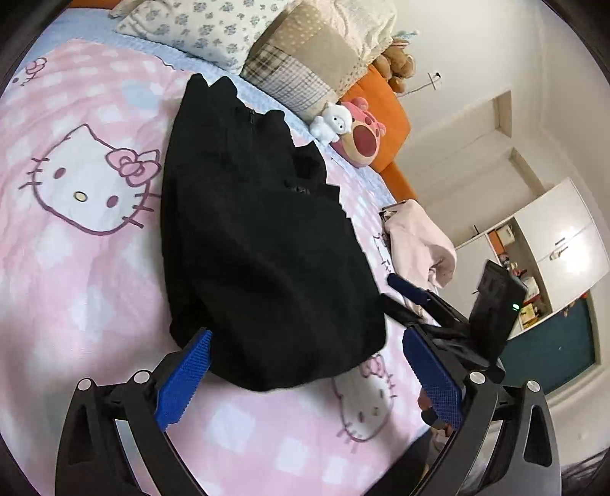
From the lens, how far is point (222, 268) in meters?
0.15

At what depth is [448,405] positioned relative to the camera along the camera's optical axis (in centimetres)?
6.3

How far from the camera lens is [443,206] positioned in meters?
2.29

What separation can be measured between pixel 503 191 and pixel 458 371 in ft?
9.20

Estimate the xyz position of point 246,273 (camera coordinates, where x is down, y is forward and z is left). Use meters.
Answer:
(0.008, 0.157, 0.043)

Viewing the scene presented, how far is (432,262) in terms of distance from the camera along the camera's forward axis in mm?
583

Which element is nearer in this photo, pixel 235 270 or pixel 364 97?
pixel 235 270

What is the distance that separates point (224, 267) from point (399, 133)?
127.5 cm

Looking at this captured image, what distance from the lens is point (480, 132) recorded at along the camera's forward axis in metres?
1.64

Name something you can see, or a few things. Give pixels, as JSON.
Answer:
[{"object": "bed sheet", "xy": [76, 267]}, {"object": "black garment", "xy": [263, 244]}]

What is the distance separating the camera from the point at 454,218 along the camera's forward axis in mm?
2188

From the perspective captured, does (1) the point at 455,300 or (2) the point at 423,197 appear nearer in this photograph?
(1) the point at 455,300

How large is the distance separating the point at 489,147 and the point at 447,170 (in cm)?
64.2

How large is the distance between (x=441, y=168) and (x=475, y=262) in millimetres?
1042

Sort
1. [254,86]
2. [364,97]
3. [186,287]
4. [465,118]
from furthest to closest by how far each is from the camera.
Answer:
[465,118] → [364,97] → [254,86] → [186,287]

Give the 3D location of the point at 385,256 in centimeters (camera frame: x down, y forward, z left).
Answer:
(-1.3, 57.8, -19.3)

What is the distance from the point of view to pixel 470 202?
6.833 ft

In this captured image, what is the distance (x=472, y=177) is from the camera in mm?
2049
